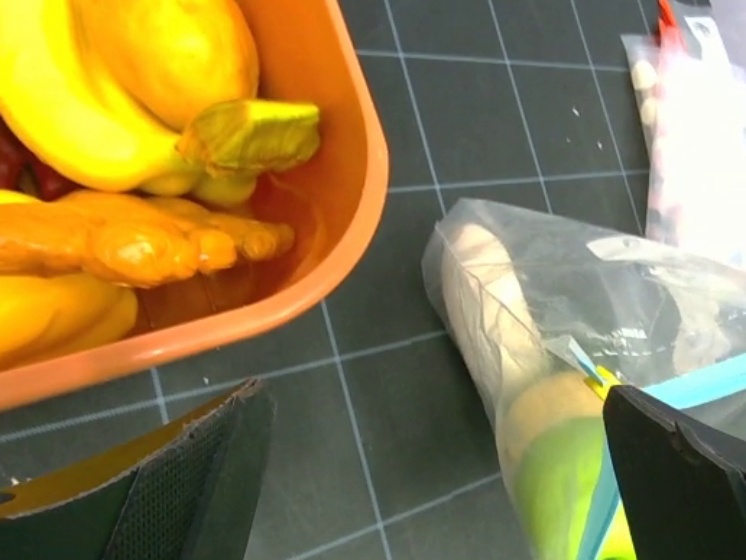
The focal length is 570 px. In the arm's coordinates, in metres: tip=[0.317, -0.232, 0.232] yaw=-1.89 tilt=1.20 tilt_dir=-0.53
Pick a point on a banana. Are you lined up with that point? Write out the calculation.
Banana: pixel (57, 96)
Spot straight below the gripper: (264, 448)
Gap right in the image ≈ -0.114 m
Gap up in the image ≈ 0.128 m
Image right, in the arm's axes = (cos(yaw), sin(yaw)) = (cos(-1.89), sin(-1.89)) = (-0.314, -0.949)
Image up, in the arm's axes = (-sin(yaw), cos(yaw)) = (0.949, -0.314)
Move = gap right * image right + gap up * image up = -0.114 * (-0.314, -0.949) + 0.128 * (0.949, -0.314) = (0.157, 0.068) m
Target = tip + move = (0.317, -0.232) + (0.157, 0.068) = (0.474, -0.164) m
Distance to move = sqrt(0.157^2 + 0.068^2) = 0.171 m
Lined up (within 0.02 m)? 0.171 >= 0.02, so no
